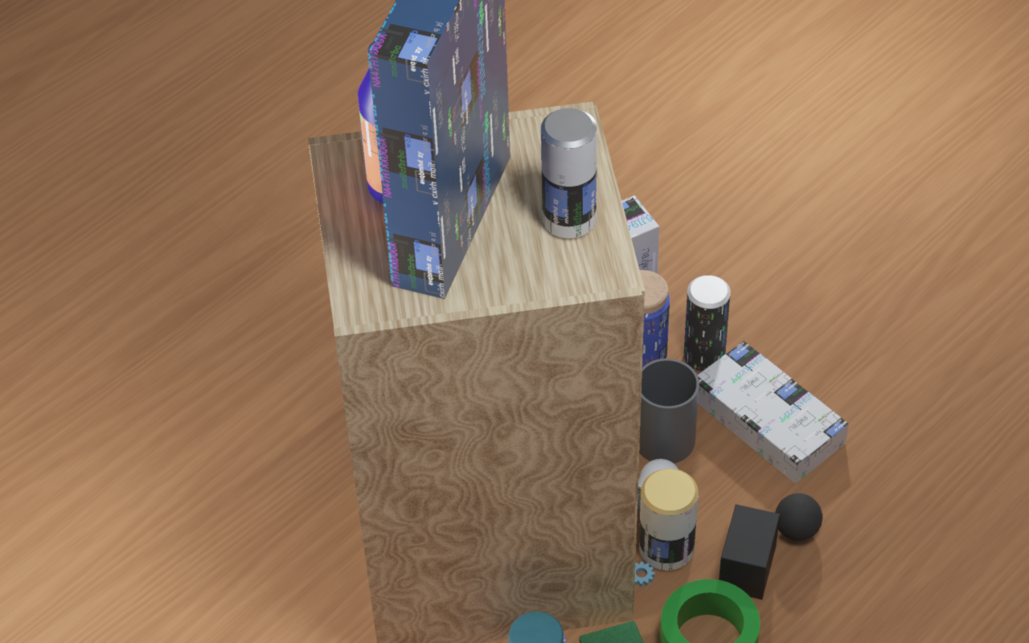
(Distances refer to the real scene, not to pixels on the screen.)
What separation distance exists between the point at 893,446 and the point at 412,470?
2.375ft

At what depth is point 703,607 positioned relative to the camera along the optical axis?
251.4 centimetres

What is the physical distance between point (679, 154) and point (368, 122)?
996 millimetres

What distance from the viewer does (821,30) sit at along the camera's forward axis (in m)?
3.16

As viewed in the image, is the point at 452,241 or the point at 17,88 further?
the point at 17,88

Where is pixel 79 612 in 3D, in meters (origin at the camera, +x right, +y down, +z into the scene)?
(-0.511, 0.343, 2.549)

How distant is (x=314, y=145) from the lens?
221.6 cm

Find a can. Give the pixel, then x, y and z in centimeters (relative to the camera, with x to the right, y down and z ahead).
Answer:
(668, 518), at (17.6, 22.6, 248.1)

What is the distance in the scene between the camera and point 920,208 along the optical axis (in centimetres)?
292.9

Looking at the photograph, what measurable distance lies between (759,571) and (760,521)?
2.50 inches

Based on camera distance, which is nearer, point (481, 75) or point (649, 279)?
point (481, 75)

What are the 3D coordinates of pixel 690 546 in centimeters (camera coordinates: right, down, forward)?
(20.6, 26.4, 254.5)

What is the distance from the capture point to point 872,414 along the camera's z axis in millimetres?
2709

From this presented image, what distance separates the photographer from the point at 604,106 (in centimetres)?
306.9

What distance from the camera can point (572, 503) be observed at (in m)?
2.33

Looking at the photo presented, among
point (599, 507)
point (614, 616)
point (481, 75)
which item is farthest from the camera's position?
point (614, 616)

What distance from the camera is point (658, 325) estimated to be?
105.80 inches

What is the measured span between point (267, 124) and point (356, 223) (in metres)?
0.95
